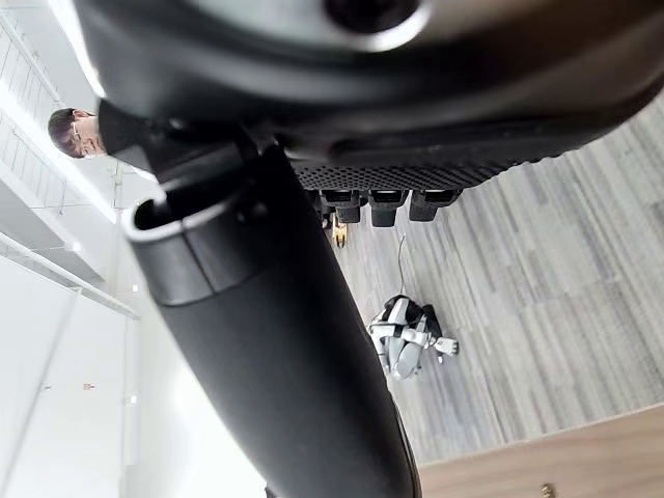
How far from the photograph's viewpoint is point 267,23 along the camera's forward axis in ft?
0.117

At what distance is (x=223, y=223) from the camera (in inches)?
1.80

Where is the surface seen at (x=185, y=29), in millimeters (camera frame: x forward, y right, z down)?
(36, -17, -25)

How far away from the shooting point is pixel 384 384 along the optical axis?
72 millimetres

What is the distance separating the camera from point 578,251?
842mm

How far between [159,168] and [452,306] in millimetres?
1504

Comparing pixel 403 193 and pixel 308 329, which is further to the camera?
pixel 403 193

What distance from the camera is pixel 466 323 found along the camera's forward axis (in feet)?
4.384

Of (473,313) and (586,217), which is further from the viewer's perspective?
(473,313)

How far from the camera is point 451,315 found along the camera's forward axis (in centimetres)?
143.9

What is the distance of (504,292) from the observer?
110.8 cm

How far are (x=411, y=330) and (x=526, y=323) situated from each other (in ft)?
1.592

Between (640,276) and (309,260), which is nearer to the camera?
(309,260)

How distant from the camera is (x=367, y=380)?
0.064 metres

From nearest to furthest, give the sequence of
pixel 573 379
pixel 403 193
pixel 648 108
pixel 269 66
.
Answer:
1. pixel 269 66
2. pixel 403 193
3. pixel 648 108
4. pixel 573 379

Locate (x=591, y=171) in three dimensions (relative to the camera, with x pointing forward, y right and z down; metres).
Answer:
(0.797, 0.645, -0.204)

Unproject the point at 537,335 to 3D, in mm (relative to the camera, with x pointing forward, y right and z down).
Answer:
(986, 627, 264)

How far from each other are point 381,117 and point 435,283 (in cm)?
158.7

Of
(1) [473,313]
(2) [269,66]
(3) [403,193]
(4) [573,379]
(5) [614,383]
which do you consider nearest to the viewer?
(2) [269,66]

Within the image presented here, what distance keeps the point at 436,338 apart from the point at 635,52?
149.5cm

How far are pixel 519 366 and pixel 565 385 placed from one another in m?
0.170

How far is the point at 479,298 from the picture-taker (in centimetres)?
123.8

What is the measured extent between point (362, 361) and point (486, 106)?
49mm
